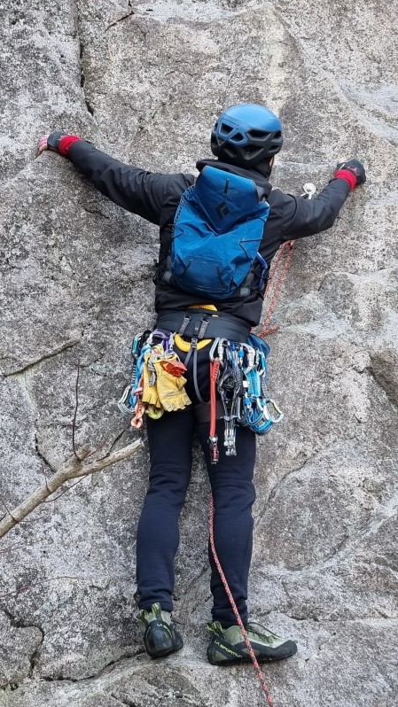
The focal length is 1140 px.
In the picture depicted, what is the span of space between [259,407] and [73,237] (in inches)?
53.8

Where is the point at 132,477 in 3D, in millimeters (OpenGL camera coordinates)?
(-305, -567, -5279)

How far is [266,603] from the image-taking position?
5086 millimetres

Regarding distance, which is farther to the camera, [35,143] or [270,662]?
[35,143]

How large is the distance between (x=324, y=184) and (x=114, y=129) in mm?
1168

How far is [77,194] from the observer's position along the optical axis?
5762 mm

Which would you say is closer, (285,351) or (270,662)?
(270,662)

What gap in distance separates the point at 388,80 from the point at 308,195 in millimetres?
1236

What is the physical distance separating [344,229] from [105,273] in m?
1.32

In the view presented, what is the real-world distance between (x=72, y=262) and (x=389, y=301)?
5.41ft

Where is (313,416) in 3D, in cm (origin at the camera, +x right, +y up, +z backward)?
(55, -30, -555)

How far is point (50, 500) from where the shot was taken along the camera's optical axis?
202 inches

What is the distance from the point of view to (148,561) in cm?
487

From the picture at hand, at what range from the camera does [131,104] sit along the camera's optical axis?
612 cm

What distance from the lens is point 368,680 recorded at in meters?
4.82

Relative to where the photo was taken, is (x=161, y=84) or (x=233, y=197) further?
(x=161, y=84)

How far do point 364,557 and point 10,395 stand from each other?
179 centimetres

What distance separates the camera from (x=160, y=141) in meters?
6.07

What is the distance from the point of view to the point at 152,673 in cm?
474

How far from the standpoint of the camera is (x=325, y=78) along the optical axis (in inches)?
252

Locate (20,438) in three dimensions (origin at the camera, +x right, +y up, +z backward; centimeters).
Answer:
(-81, -38, -523)
